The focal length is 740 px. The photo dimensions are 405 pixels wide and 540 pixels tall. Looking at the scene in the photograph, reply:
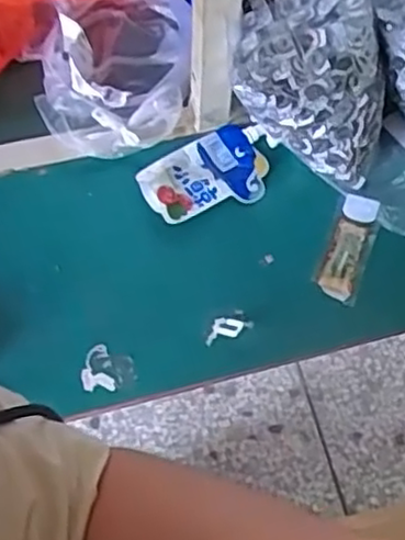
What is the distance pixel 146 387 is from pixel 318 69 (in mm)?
381

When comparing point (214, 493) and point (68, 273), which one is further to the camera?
point (68, 273)

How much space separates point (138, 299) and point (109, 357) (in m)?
0.071

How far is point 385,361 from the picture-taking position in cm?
158.7

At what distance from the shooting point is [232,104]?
2.893 feet

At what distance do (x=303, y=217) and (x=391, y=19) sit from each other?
0.787 feet

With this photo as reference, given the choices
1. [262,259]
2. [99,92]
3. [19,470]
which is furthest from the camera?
[99,92]

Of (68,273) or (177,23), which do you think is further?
(177,23)

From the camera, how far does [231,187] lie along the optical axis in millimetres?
868

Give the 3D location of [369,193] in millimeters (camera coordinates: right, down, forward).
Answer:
(199, -91, 867)

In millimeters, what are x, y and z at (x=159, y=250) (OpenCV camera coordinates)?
(-48, -22, 834)

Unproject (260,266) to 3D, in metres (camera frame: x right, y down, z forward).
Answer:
(0.066, -0.004, 0.833)

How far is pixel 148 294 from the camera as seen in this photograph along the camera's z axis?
2.657ft

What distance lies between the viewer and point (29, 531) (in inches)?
11.03

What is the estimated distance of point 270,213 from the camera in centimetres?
86.7

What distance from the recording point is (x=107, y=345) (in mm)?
786

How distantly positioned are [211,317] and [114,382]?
12.3 centimetres

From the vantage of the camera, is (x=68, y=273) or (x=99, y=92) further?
(x=99, y=92)

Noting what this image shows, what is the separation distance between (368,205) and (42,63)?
43.7cm

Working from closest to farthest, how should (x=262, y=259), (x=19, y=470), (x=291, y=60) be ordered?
(x=19, y=470), (x=291, y=60), (x=262, y=259)

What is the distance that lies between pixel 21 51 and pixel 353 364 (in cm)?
97.3

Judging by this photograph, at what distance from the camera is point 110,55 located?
96.4 centimetres

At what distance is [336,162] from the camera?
2.790 ft
